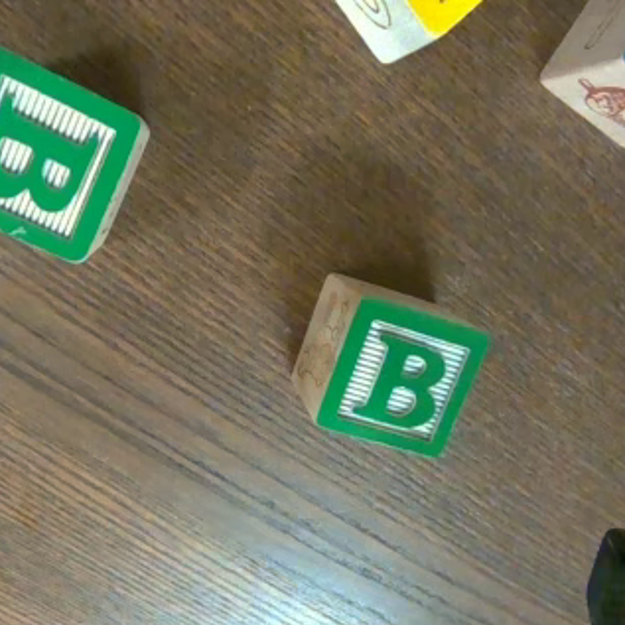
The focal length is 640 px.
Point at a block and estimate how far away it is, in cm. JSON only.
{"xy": [48, 146], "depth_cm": 11.7}
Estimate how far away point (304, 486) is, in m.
0.17
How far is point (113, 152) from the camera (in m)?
0.12
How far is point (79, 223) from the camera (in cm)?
12.2
